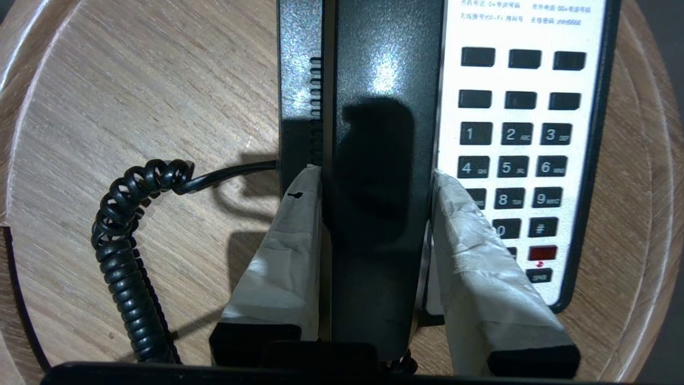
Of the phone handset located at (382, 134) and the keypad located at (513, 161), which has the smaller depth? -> the phone handset
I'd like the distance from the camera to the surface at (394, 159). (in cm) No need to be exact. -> 14 cm
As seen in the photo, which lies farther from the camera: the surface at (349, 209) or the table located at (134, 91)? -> the table located at (134, 91)
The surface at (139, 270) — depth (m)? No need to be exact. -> 0.18 m
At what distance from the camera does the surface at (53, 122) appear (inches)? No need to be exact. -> 7 in
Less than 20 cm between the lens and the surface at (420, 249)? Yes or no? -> yes
